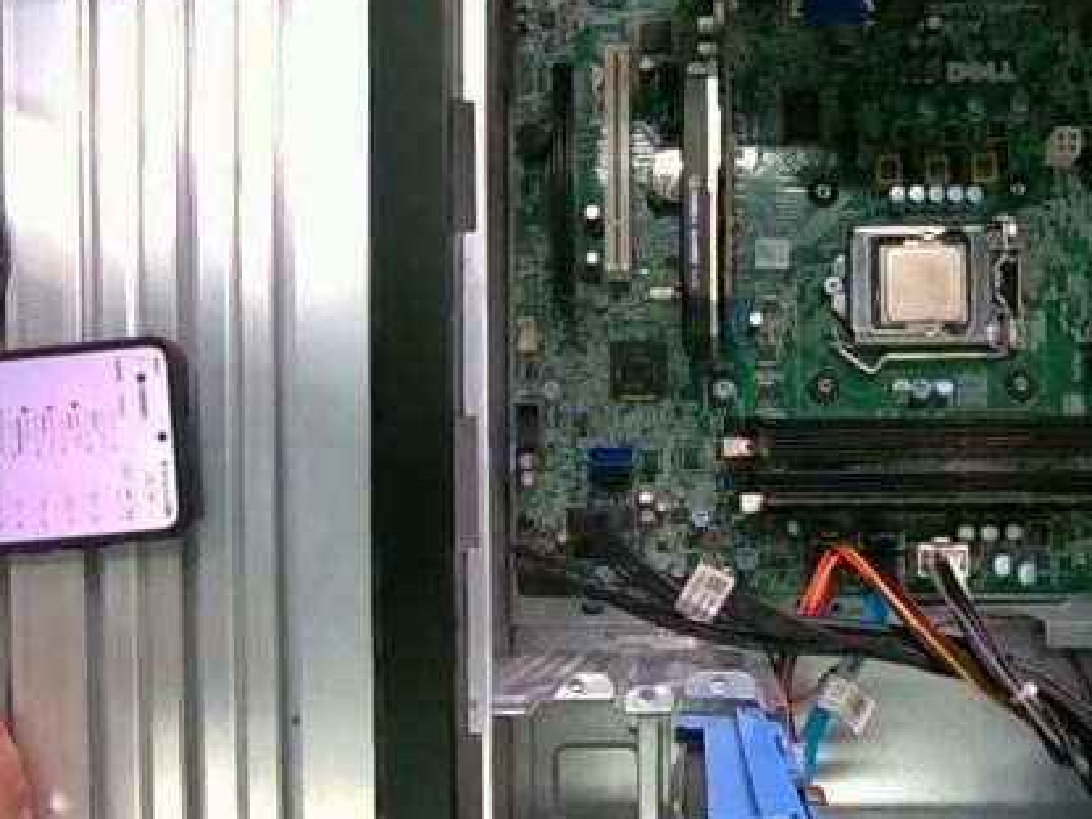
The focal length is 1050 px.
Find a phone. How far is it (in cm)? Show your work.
Pixel: (46, 446)
Edge pixels: (9, 354), (24, 548)
Span in the image = √((24 - 9)² + (548 - 354)²) = 195 px
Actual span ≈ 7.7 cm
Distance from the camera = focal length · actual span / span in the image = 1050 · 7.7 / 195 = 41.5 cm
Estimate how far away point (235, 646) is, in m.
0.422
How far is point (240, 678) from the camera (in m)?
0.423
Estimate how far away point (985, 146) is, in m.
0.396
